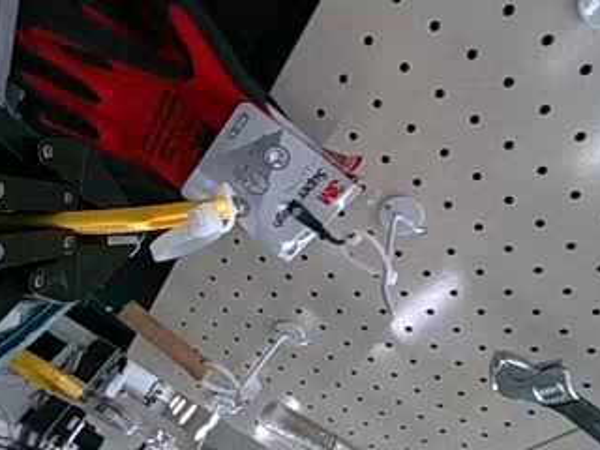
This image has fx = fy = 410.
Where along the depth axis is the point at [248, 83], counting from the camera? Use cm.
Approximately 22.3 centimeters.

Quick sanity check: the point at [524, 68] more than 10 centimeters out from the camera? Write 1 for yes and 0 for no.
1

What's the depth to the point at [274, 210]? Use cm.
Approximately 25.4 centimeters.

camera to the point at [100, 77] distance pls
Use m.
Approximately 0.229 meters.

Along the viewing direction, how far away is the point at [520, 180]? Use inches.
Approximately 10.9 inches.

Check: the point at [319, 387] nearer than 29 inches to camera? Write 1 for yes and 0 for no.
1

